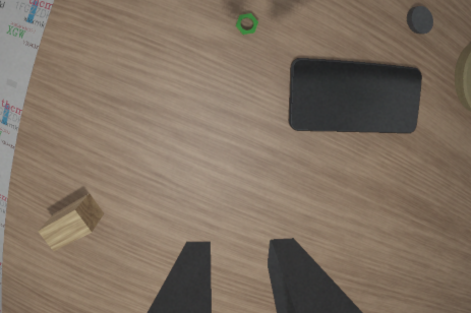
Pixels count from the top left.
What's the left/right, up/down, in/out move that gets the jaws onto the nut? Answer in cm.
2.9 to the right, 9.1 up, 22.6 forward

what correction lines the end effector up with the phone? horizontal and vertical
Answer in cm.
14.0 to the right, 1.8 up

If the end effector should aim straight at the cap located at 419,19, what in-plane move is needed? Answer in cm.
21.5 to the right, 10.9 up

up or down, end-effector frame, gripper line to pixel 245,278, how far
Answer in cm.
21.7 down

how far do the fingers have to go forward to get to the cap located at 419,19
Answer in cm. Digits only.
21.8

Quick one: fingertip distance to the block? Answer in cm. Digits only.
27.6

